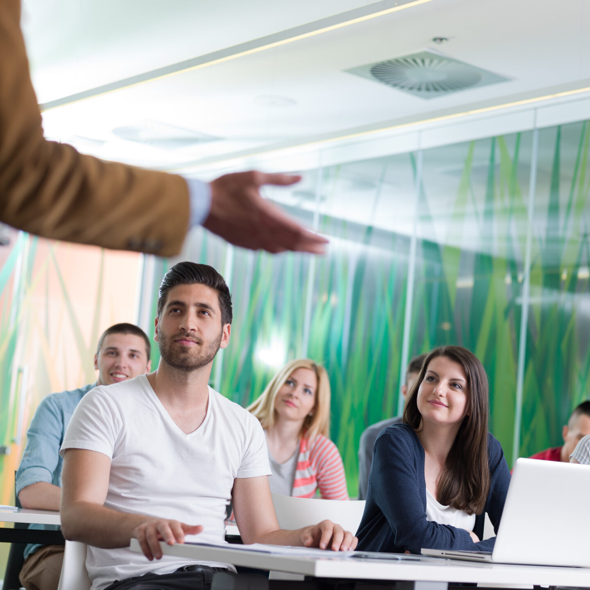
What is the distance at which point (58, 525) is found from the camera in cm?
257

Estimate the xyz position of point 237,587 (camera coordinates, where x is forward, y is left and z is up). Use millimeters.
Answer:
(1716, 121, -611)

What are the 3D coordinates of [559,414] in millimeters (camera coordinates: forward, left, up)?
(5367, -1728, -783)

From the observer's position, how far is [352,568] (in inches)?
58.4

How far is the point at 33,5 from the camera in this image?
4.86m

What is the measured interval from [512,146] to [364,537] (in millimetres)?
3931

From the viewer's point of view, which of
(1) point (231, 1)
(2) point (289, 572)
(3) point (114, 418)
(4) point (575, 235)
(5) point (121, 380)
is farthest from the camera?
(4) point (575, 235)

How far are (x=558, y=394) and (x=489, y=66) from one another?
216cm

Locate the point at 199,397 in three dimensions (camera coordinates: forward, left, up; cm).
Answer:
(238, 28, -30)

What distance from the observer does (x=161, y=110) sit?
21.0ft

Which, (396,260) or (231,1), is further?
(396,260)

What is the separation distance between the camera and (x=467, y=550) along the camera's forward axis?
2.38 meters

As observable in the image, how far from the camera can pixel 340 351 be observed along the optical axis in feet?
22.3

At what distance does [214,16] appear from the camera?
189 inches

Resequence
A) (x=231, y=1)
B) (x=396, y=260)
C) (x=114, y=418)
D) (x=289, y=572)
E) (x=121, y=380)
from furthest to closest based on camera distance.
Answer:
(x=396, y=260) > (x=231, y=1) > (x=121, y=380) > (x=114, y=418) > (x=289, y=572)

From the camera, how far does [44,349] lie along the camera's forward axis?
7.63 m

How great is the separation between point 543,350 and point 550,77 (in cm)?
179

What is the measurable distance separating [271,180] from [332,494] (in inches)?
135

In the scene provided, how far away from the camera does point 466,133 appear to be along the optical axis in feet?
20.1

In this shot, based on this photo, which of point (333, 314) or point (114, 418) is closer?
point (114, 418)

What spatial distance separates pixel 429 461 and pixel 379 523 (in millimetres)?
270

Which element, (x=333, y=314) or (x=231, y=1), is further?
(x=333, y=314)

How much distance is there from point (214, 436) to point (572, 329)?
12.1 feet
